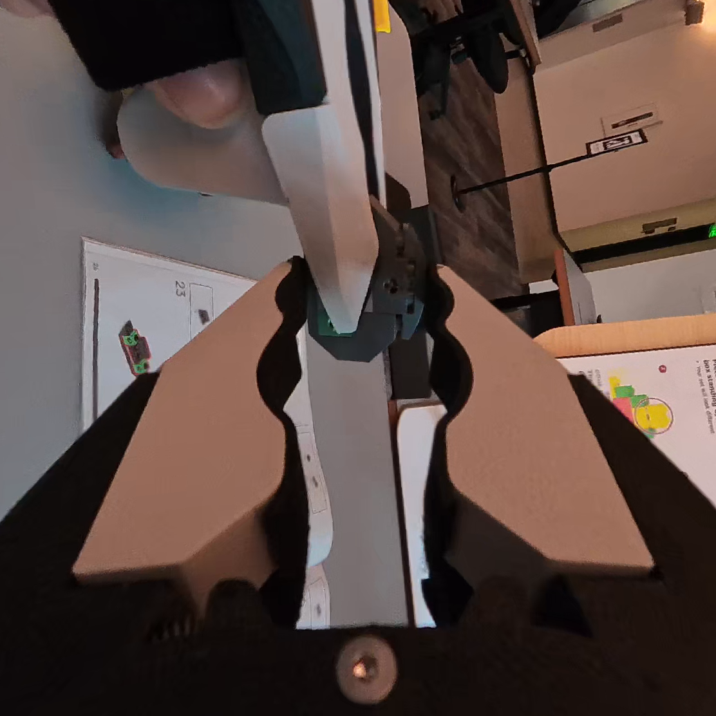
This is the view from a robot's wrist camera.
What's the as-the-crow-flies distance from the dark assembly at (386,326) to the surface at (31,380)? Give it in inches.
About 6.5 in.
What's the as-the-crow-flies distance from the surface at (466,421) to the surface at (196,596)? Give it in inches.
About 1.8 in.
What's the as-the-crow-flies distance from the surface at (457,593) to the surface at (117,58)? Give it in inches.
About 18.3 in.
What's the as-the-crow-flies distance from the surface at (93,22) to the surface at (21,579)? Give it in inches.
About 3.8 in.
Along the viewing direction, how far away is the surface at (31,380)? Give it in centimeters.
About 22.5 cm.
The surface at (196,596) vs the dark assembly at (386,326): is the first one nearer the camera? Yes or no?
Yes.
